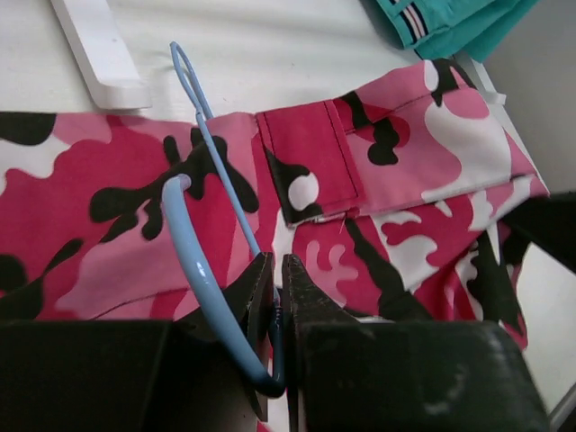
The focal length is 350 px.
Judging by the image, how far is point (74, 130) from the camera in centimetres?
22.0

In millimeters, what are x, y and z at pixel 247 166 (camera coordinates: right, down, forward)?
(-29, -36, 236)

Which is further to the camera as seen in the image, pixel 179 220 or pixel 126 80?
pixel 126 80

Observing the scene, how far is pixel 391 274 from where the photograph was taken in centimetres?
22.9

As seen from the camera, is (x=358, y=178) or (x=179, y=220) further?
(x=358, y=178)

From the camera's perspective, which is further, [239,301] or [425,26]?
[425,26]

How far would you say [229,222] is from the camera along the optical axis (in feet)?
0.695

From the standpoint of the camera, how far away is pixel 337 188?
0.803ft

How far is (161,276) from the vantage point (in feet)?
0.629

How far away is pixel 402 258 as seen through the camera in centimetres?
23.1

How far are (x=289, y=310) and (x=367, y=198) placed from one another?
169 mm

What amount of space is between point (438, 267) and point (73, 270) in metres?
0.214

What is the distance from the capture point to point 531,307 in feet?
1.293

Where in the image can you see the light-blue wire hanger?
(188, 261)

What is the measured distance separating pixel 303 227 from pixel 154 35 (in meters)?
0.196

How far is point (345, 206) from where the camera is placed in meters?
0.241

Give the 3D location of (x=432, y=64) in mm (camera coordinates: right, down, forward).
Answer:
(98, -108, 240)

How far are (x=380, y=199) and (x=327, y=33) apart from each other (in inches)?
9.64
